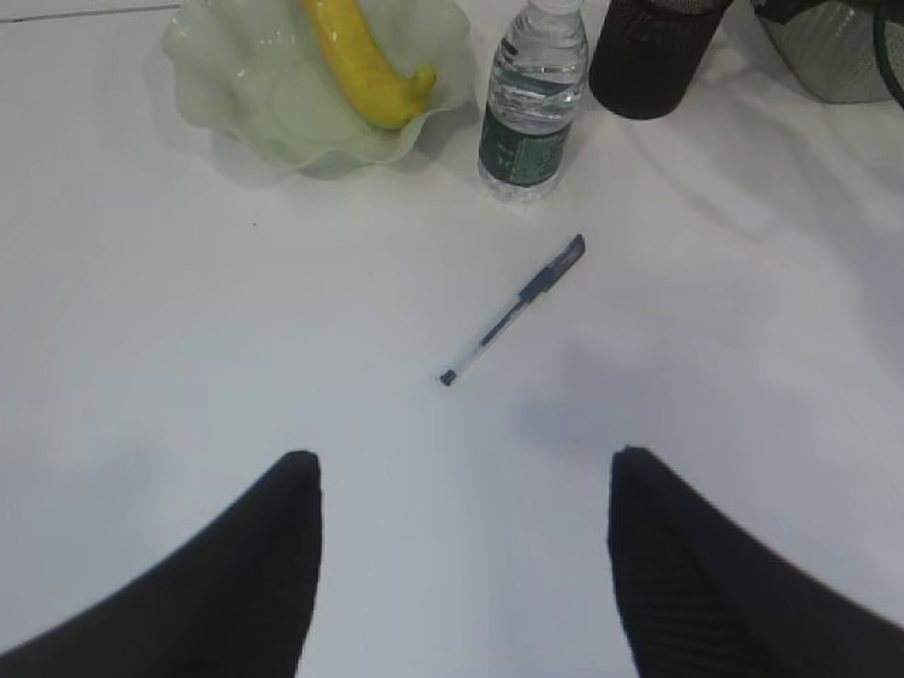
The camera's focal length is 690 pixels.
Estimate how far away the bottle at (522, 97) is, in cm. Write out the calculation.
Real span ≈ 5.8 cm
Edges: (489, 93), (580, 106)
Span in the image = √((580 - 489)² + (106 - 93)²) = 92 px
Distance = focal length × real span / span in the image = 690 × 5.8 / 92 = 43.5 cm
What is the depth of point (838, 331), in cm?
48.9
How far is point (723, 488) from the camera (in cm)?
43.6
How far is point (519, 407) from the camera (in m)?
0.45
